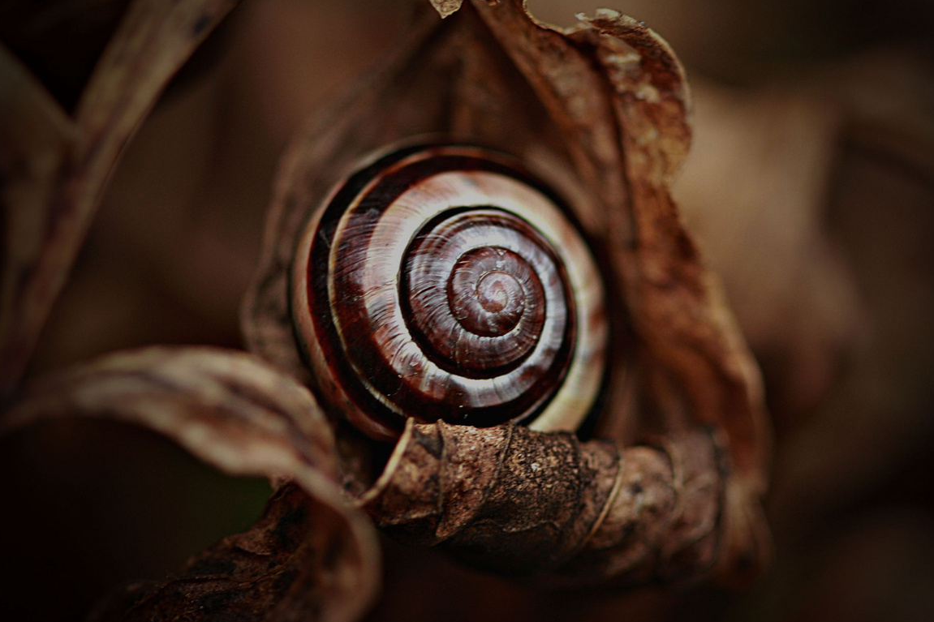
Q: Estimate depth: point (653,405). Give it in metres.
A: Roughly 0.065 metres.
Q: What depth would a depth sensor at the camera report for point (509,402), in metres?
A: 0.053 metres from the camera.
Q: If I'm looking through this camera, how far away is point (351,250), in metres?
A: Depth: 0.051 metres.
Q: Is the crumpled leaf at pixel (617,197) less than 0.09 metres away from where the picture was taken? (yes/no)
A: Yes
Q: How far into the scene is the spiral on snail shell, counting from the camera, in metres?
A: Somewhere near 0.052 metres.
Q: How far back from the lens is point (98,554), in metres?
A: It's roughly 0.059 metres from the lens.
